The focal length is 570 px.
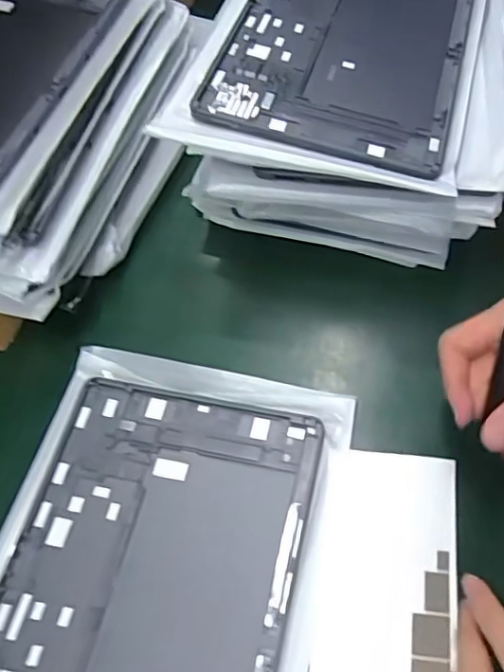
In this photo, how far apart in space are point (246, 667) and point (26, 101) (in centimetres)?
39.2

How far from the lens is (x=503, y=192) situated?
0.354 meters

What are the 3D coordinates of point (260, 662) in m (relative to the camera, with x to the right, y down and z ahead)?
(0.008, 0.175, 0.334)

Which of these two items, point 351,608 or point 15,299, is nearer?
point 351,608

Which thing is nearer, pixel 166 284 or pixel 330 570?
pixel 330 570

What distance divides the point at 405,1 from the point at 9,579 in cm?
49.1

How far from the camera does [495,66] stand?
1.294 ft

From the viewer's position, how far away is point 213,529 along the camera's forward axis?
0.372m

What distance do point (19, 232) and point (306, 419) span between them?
0.713ft

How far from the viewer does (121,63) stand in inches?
17.19

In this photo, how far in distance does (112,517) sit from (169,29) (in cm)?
38.0

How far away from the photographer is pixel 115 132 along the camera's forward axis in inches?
17.17

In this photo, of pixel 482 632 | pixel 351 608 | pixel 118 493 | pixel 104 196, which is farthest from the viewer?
pixel 104 196

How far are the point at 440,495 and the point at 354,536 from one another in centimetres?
6.0

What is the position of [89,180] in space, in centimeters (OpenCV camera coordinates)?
(-11.2, -11.3, 42.0)

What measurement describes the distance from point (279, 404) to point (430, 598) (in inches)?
5.79

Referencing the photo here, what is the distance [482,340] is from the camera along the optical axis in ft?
1.015

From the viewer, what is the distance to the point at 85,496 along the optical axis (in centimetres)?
39.0

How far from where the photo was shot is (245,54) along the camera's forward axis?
396 mm

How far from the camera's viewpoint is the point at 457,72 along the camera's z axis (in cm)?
38.9

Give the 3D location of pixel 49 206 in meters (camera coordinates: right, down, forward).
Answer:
(-0.130, -0.089, 0.396)

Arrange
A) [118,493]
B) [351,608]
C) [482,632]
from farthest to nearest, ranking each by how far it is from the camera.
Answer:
[118,493] > [351,608] > [482,632]
